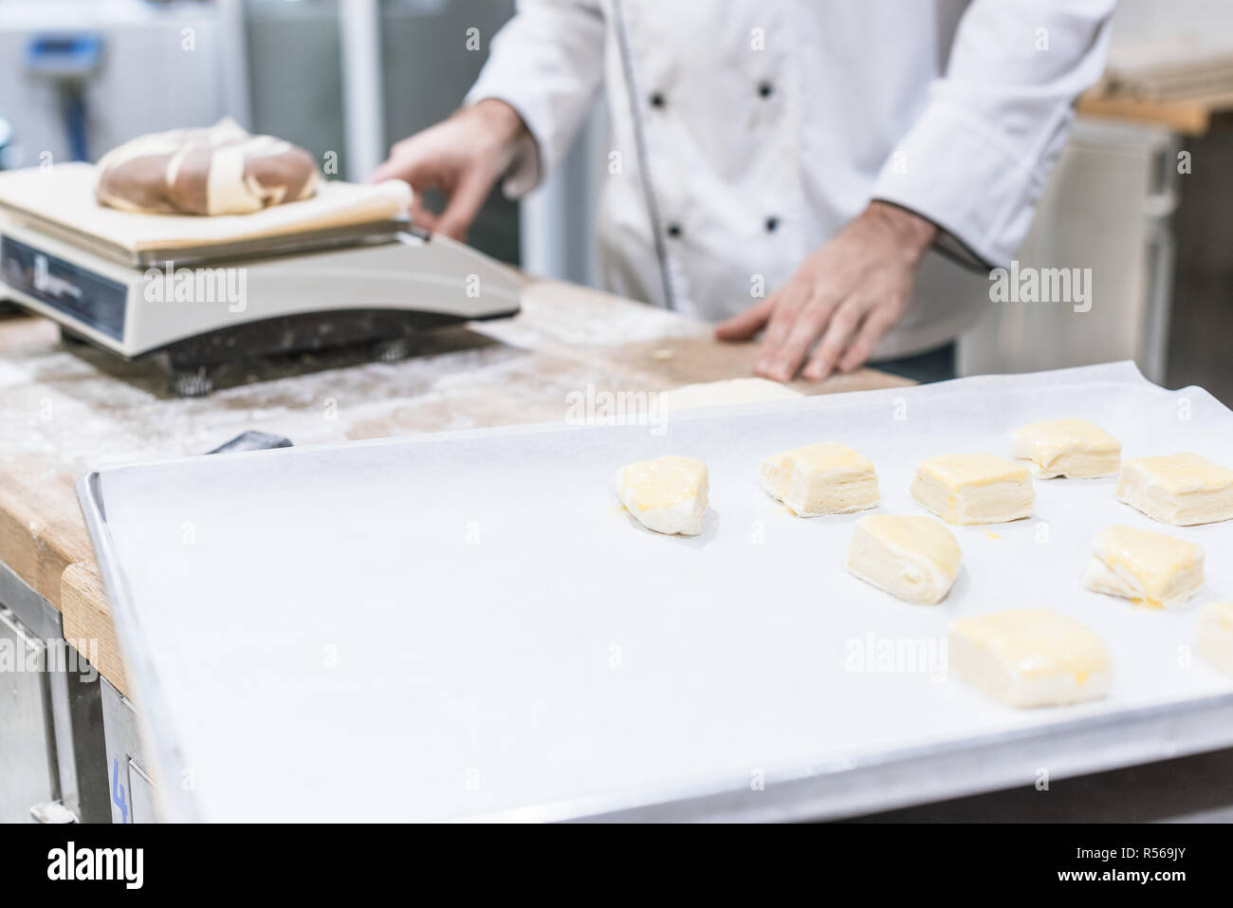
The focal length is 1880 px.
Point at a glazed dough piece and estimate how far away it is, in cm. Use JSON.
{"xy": [1030, 657], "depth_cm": 85.2}
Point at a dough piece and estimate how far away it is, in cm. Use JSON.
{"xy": [205, 172], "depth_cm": 127.2}
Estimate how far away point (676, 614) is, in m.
0.929
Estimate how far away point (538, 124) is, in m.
1.654
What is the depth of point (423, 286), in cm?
134.7
